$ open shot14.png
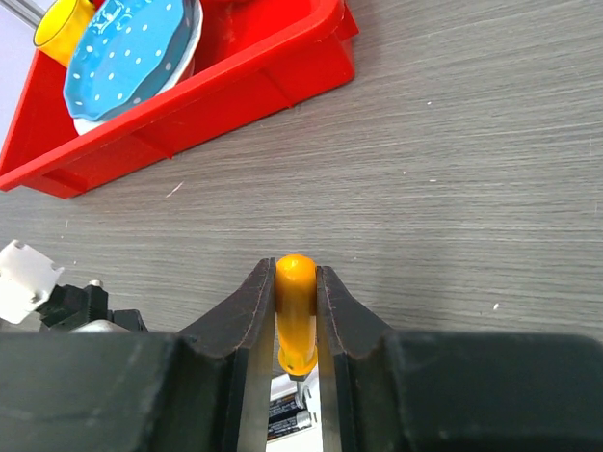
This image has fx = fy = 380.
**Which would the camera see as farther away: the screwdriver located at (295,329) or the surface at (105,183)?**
The surface at (105,183).

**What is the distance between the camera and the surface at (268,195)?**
Around 32.2 centimetres.

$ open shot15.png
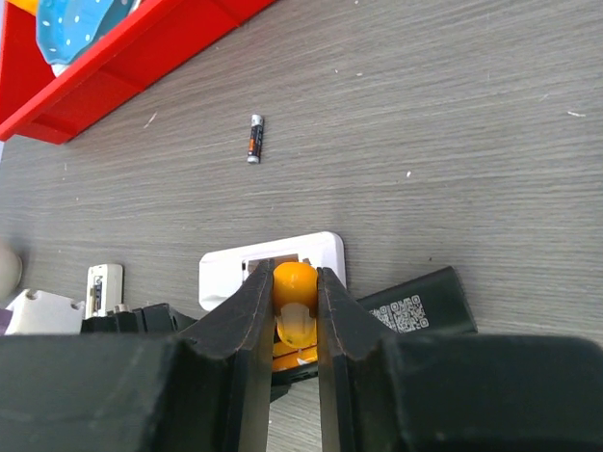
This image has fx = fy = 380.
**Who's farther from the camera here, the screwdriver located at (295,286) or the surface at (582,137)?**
The surface at (582,137).

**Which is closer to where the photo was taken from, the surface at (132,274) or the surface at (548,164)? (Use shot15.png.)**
The surface at (548,164).

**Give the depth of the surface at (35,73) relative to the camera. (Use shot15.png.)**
Around 52.3 centimetres.

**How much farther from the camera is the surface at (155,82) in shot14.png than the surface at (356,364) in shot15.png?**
33.0 centimetres.

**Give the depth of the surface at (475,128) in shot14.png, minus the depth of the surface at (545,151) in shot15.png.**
4.3 centimetres.

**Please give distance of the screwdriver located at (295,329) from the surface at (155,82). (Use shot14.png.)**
Around 32.9 centimetres.

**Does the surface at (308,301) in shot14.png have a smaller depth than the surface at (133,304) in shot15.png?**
Yes.

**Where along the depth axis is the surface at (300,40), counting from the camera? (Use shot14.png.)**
Around 25.6 centimetres.

